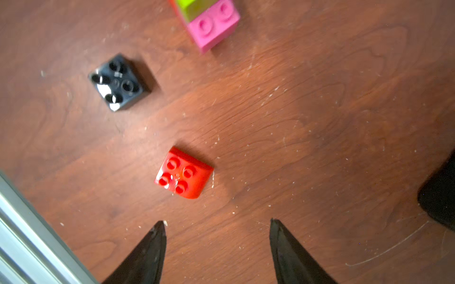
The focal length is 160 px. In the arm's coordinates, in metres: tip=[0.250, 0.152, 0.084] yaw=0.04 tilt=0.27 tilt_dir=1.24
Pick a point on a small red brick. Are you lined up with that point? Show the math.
Small red brick: pixel (184, 173)
Where the gripper would land: (213, 173)
Error right in the image ≈ -0.028 m
Error up in the image ≈ 0.009 m
Image right, in the arm's axes = (cos(yaw), sin(yaw)) = (cos(0.04), sin(0.04)) = (0.999, 0.040)
Image up, in the arm's axes = (-sin(yaw), cos(yaw)) = (-0.040, 0.999)
Move = error right × image right + error up × image up = -0.028 × (0.999, 0.040) + 0.009 × (-0.040, 0.999) = (-0.028, 0.008) m
Goal = tip + move = (0.250, 0.152) + (-0.028, 0.008) = (0.222, 0.160) m
Distance to move = √((-0.028)² + 0.008²) = 0.029 m
Lined up (within 0.02 m)? 0.029 ≥ 0.02, so no
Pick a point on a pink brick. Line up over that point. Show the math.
Pink brick: pixel (212, 25)
Where the gripper would land: (213, 173)
Error right in the image ≈ -0.001 m
Error up in the image ≈ 0.116 m
Image right, in the arm's axes = (cos(yaw), sin(yaw)) = (cos(0.04), sin(0.04)) = (0.999, 0.040)
Image up, in the arm's axes = (-sin(yaw), cos(yaw)) = (-0.040, 0.999)
Move = error right × image right + error up × image up = -0.001 × (0.999, 0.040) + 0.116 × (-0.040, 0.999) = (-0.006, 0.116) m
Goal = tip + move = (0.250, 0.152) + (-0.006, 0.116) = (0.244, 0.268) m
Distance to move = √((-0.006)² + 0.116²) = 0.116 m
Lined up to begin with (within 0.02 m)? 0.116 ≥ 0.02, so no
